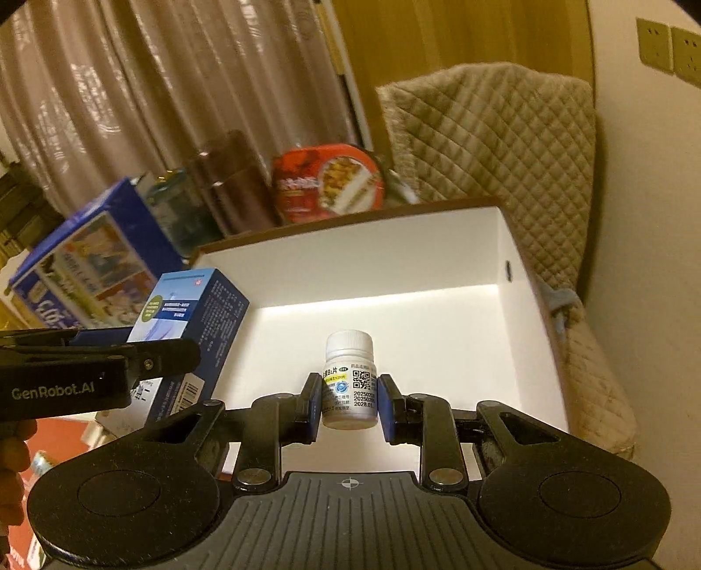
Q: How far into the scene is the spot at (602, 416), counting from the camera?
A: About 467 mm.
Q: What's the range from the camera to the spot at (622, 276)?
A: About 549 mm.
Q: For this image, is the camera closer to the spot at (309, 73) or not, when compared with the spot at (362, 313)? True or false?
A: False.
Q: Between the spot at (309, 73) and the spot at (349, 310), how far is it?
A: About 1223 mm.
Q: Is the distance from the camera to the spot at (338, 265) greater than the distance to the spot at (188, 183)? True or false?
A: False.
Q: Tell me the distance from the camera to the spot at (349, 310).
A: About 388 mm.
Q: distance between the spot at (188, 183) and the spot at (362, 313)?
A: About 394 mm.
